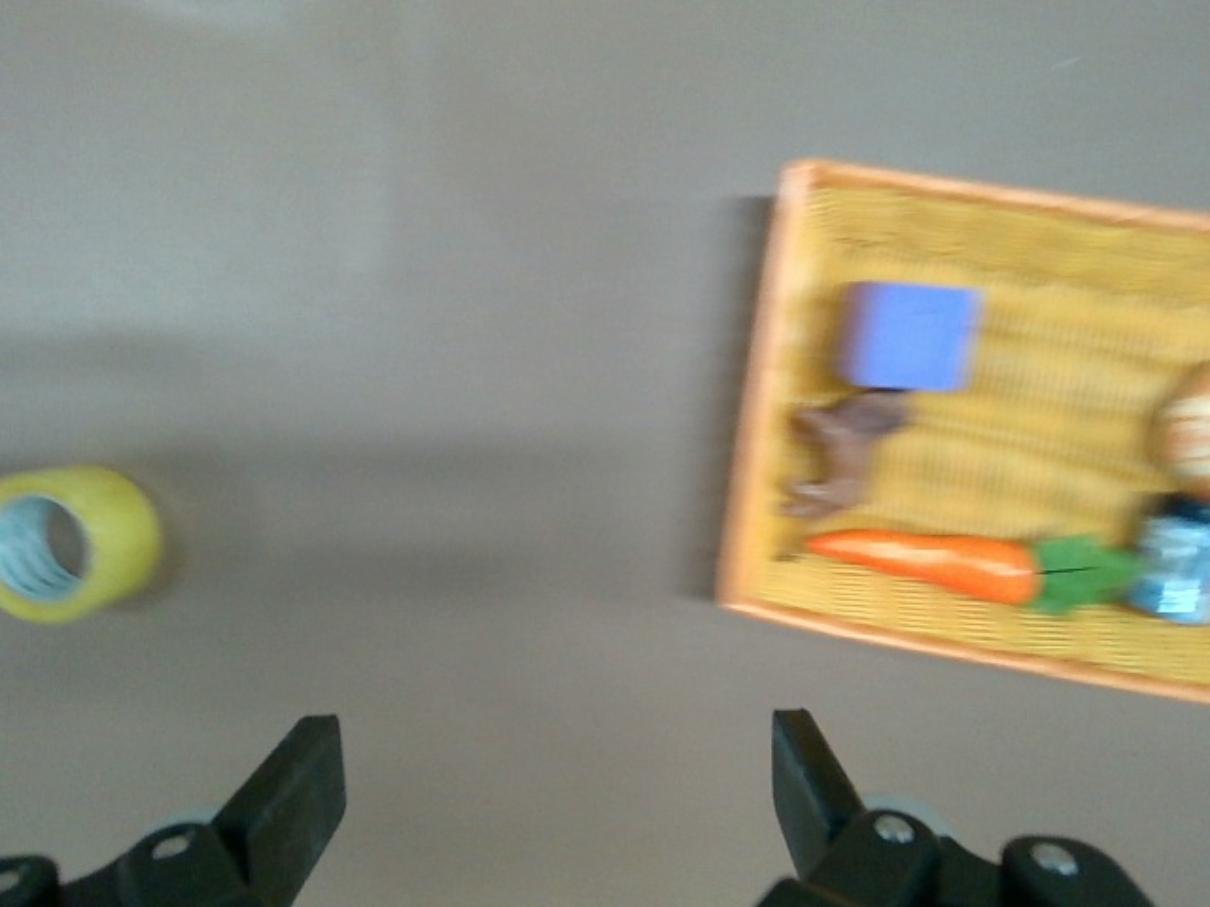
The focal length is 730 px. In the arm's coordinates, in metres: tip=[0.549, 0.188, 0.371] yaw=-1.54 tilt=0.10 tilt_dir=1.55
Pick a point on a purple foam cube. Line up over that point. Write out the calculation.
Purple foam cube: at (910, 329)
Where the gripper would land: (640, 483)
Error right in the picture ≈ 0.165 m
Error up in the picture ≈ 0.103 m
Picture right, in the arm's axes = (cos(yaw), sin(yaw)) = (cos(-1.54), sin(-1.54)) = (0.031, -1.000)
Picture up, in the arm's axes = (-sin(yaw), cos(yaw)) = (1.000, 0.031)
Move = error right * picture right + error up * picture up = 0.165 * (0.031, -1.000) + 0.103 * (1.000, 0.031) = (0.108, -0.162) m
Goal = tip + move = (0.549, 0.188) + (0.108, -0.162) = (0.657, 0.026) m
Length of the move = sqrt(0.108^2 + (-0.162)^2) = 0.195 m
Lined up before the move (within 0.02 m)? 0.195 >= 0.02, so no
